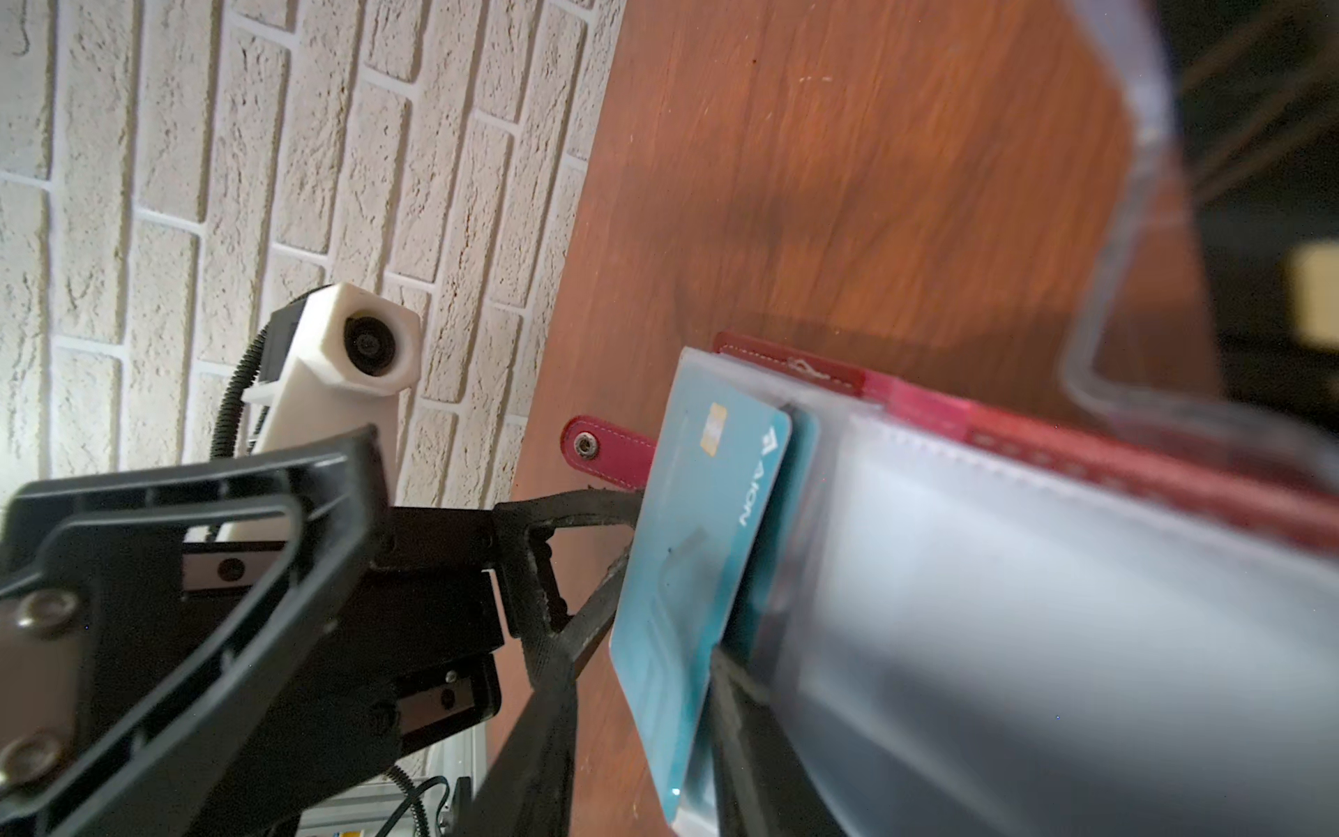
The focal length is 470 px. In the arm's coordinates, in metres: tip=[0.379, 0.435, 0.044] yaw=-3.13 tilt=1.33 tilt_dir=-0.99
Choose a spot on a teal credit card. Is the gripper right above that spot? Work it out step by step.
Teal credit card: at (722, 443)
Where the gripper would land: (636, 677)
Error right in the image ≈ 0.019 m
Error up in the image ≈ 0.042 m
Image right, in the arm's axes = (cos(yaw), sin(yaw)) = (cos(-3.13), sin(-3.13)) = (-1.000, -0.012)
Image up, in the arm's axes = (-sin(yaw), cos(yaw)) = (0.012, -1.000)
Move = error right * image right + error up * image up = 0.019 * (-1.000, -0.012) + 0.042 * (0.012, -1.000) = (-0.018, -0.042) m
Target = tip + move = (0.379, 0.435) + (-0.018, -0.042) = (0.361, 0.393) m
Distance to move = sqrt((-0.018)^2 + (-0.042)^2) = 0.046 m
Lined up (within 0.02 m)? 0.046 >= 0.02, so no
